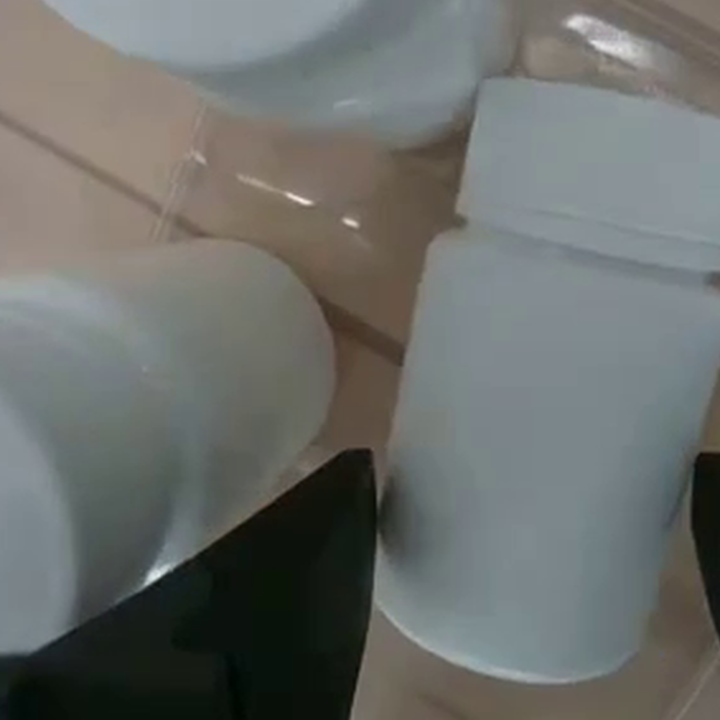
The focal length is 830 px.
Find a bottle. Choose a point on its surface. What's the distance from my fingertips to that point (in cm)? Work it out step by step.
Where the fingertips would meet: at (538, 488), depth ≈ 11.0 cm
Bottle: at (571, 332), depth ≈ 9.8 cm
Forward = object depth - fingertip depth = 9.8 - 11.0 = -1.2 cm
Right of the fingertips ≈ 0.3 cm
Down from the fingertips ≈ -2.1 cm
Straight-line distance = √(forward² + right² + down²) = √((-1.2)² + 0.3² + (-2.1)²) = 2.4 cm
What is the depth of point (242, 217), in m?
0.138
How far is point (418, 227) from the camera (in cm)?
13.5
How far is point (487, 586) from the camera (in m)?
0.102
